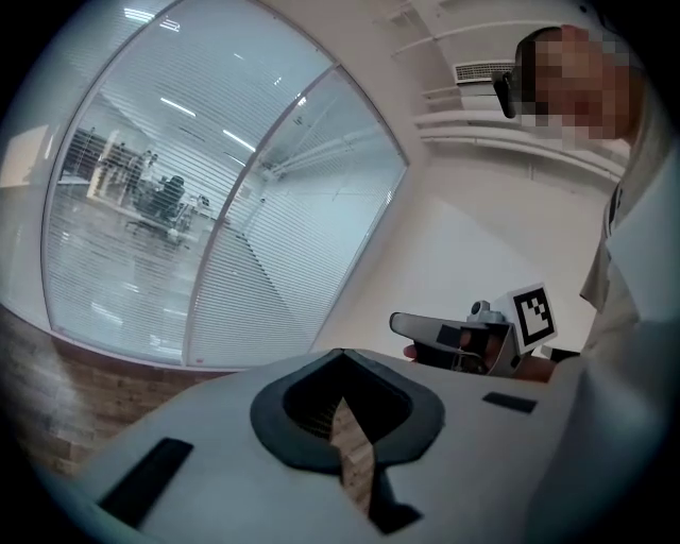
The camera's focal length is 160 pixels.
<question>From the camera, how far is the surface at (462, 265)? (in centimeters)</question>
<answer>117.3 cm</answer>
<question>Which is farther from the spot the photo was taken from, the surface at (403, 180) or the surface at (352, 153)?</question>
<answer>the surface at (403, 180)</answer>
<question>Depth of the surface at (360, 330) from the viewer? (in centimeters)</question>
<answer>159.7 cm</answer>
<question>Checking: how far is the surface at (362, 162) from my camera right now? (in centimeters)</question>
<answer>110.6 cm</answer>
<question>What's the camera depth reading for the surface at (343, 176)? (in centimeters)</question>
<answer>107.2 cm</answer>
